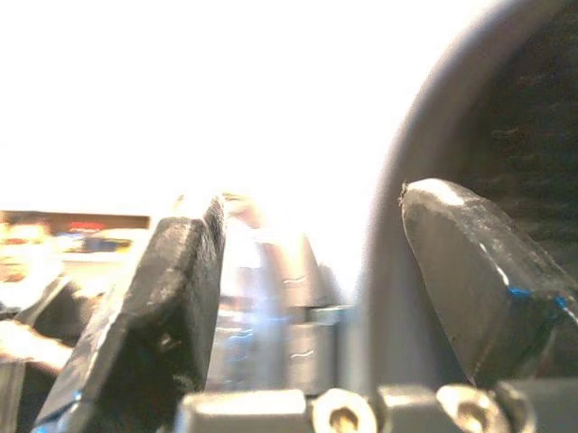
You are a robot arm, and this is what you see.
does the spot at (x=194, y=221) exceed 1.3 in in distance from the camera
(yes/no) Yes.
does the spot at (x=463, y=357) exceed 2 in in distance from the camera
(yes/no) Yes.
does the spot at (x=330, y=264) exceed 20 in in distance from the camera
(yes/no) No.
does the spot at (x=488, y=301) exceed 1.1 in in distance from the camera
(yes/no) Yes.
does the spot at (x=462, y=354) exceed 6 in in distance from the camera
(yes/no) No.
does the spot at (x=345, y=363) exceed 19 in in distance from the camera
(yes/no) No.
